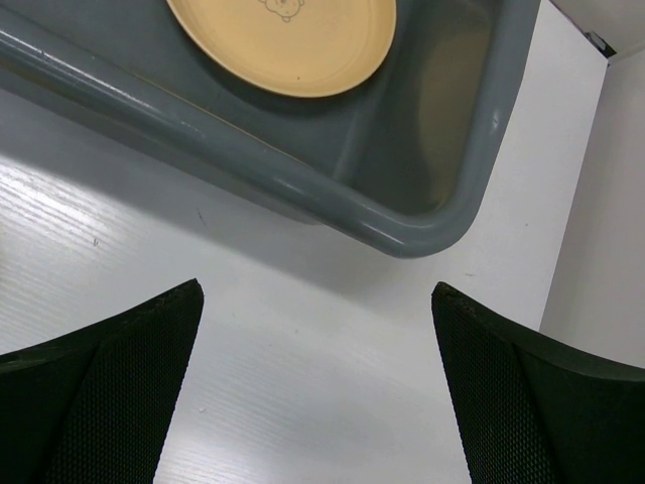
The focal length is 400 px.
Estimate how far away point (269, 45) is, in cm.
31.9
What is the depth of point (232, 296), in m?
0.300
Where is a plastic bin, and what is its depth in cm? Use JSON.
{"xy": [386, 160], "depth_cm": 30.1}
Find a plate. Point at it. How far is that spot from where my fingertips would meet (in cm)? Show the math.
Where the fingertips would meet: pixel (315, 290), depth ≈ 14.9 cm
Plate: pixel (294, 47), depth ≈ 32.6 cm
Forward = object depth - fingertip depth = 32.6 - 14.9 = 17.7 cm
Right of the fingertips ≈ -2.5 cm
Down from the fingertips ≈ -17.7 cm
Total distance = √(forward² + right² + down²) = √(17.7² + (-2.5)² + (-17.7)²) = 25.2 cm
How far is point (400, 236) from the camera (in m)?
0.193
